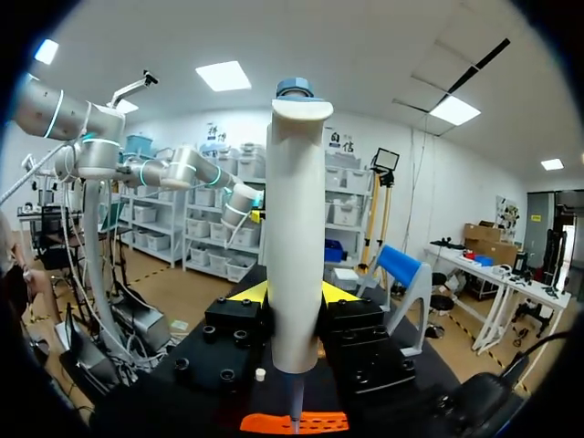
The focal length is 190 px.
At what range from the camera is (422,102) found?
1.78 metres

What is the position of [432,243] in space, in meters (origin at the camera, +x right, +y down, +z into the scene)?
(1.859, 0.407, 2.137)

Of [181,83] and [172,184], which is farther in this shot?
[181,83]

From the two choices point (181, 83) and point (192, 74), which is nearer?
point (192, 74)

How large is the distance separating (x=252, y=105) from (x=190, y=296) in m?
2.86

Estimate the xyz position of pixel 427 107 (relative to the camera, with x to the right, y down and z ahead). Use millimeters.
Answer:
(1756, -1419, 1835)

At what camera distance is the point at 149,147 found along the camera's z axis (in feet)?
8.84

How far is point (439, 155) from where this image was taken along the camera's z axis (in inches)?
98.81

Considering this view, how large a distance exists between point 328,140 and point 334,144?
0.11m

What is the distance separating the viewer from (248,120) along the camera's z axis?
2756 mm

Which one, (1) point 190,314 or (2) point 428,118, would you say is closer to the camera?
(1) point 190,314

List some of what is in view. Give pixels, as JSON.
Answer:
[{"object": "pipette", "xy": [297, 237]}]

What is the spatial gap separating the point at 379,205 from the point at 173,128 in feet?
12.62

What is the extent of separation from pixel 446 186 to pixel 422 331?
10.493ft

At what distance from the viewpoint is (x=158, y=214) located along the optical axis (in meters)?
2.90

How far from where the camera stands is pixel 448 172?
249.9 cm

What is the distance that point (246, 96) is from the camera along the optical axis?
2411 mm

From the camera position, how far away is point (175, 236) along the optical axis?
8.353ft
